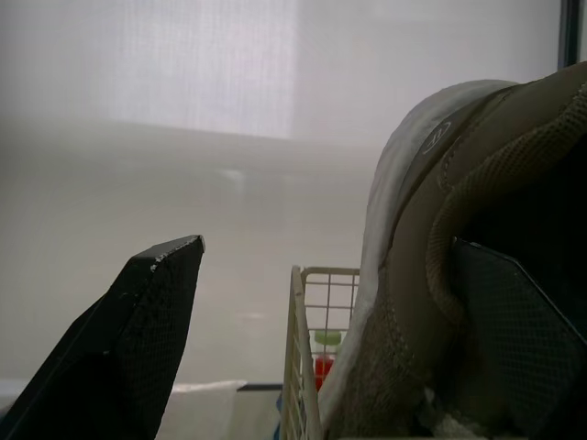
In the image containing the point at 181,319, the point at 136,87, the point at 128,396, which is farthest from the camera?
the point at 136,87

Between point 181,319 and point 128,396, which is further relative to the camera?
point 181,319

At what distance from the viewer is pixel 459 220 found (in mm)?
91

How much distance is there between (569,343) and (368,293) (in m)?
0.056

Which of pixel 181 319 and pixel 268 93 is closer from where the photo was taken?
pixel 181 319

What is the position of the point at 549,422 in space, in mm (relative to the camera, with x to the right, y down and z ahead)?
(46, 36, 64)

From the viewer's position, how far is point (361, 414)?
4.15 inches

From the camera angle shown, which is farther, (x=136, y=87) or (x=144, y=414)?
(x=136, y=87)

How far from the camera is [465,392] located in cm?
9.3

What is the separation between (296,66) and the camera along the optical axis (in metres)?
0.576

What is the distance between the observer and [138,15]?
0.545 m

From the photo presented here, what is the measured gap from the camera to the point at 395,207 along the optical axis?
4.31 inches

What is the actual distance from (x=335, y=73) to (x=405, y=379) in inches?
22.14

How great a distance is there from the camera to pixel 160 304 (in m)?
0.073

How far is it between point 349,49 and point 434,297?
577 mm

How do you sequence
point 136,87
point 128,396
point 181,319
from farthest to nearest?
point 136,87
point 181,319
point 128,396

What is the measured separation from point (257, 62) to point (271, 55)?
2.6 cm

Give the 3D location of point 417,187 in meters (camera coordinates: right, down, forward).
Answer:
(0.035, -0.009, 0.103)

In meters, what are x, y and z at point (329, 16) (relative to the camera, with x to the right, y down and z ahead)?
(0.056, -0.326, 0.578)

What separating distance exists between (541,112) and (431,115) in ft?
0.145

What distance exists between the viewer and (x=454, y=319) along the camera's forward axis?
0.302 ft

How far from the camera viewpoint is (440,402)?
9.7cm

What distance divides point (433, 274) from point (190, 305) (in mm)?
63
